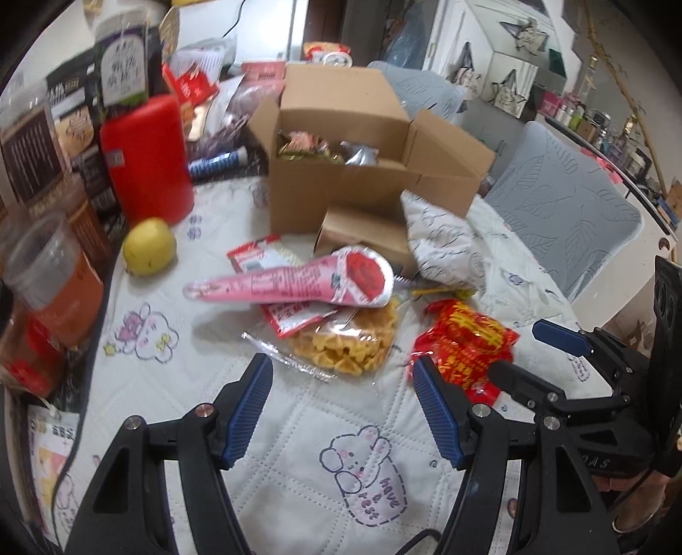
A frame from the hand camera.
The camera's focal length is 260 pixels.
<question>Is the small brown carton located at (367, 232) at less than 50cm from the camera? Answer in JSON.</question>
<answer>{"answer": true}</answer>
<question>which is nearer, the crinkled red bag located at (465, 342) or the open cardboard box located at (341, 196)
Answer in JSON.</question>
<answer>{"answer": "crinkled red bag"}</answer>
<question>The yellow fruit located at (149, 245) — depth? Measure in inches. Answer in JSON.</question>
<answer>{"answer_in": 7.5}</answer>
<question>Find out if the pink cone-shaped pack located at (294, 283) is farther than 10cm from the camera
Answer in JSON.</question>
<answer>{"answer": true}</answer>
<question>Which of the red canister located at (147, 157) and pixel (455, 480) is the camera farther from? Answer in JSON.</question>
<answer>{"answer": "red canister located at (147, 157)"}</answer>
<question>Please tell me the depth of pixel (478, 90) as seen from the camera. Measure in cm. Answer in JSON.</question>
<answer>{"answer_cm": 148.2}</answer>
